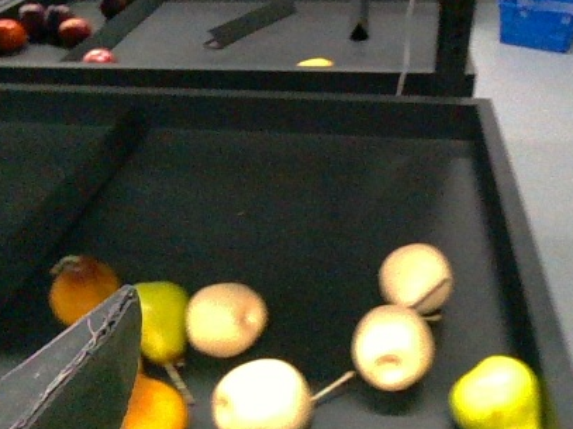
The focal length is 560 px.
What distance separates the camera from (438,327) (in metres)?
0.603

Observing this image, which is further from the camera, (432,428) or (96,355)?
(432,428)

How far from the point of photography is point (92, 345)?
0.275 ft

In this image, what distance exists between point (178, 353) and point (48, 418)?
1.728 ft

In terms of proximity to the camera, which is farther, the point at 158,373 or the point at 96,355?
the point at 158,373

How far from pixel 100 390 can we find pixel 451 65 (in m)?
0.939

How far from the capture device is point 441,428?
50.5 cm

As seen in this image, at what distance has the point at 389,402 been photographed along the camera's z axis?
0.532m

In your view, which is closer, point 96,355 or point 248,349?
point 96,355

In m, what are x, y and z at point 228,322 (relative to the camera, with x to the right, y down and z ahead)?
(-0.056, 0.107, 0.567)

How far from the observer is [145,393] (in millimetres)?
519

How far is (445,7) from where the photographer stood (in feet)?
2.881

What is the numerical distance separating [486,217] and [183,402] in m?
0.469

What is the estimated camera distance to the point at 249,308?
0.585 metres

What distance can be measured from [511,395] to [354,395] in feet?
0.485

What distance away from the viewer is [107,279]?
2.060ft

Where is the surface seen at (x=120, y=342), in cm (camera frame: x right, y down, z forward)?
(-2.6, 2.0, 9.2)

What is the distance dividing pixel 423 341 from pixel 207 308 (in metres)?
0.214

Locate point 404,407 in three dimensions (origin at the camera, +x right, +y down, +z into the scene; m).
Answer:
(0.111, 0.180, 0.526)

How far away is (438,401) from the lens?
20.78 inches

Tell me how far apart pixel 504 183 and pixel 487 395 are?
0.358 meters
